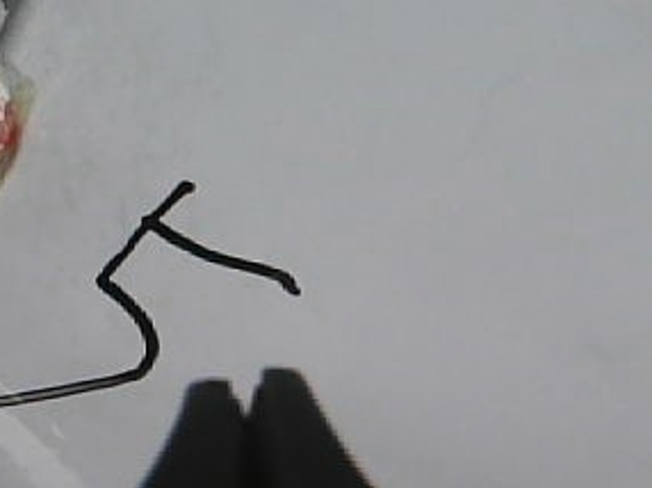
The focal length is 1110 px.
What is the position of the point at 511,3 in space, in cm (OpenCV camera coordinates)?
(5.5, -7.1, 33.1)

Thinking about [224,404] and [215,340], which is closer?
[224,404]

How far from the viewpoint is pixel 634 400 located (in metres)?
0.278

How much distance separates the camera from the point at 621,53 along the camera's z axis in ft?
1.034

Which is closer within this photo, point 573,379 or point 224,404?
point 224,404

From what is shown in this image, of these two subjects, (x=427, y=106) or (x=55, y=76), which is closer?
(x=427, y=106)

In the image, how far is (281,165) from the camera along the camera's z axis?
32.9 cm

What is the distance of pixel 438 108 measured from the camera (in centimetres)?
32.3

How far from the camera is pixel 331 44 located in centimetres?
34.2

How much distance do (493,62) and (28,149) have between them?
150 mm

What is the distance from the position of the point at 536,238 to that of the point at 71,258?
137mm

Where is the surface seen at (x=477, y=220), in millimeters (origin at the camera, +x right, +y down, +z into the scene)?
(41, -7, 306)

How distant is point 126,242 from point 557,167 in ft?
0.414

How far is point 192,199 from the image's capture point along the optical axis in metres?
0.332

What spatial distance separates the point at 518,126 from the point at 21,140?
0.523 ft

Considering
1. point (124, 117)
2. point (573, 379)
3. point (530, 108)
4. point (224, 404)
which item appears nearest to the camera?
point (224, 404)

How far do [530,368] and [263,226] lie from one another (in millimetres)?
85

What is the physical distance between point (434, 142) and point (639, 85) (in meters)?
0.057

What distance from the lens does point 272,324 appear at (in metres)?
0.310

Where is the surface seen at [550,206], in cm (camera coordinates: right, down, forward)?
(6.0, -1.0, 30.3)

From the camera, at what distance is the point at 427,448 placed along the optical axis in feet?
0.941

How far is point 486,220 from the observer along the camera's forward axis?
0.306 m

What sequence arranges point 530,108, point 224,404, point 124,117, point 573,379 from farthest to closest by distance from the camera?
point 124,117
point 530,108
point 573,379
point 224,404
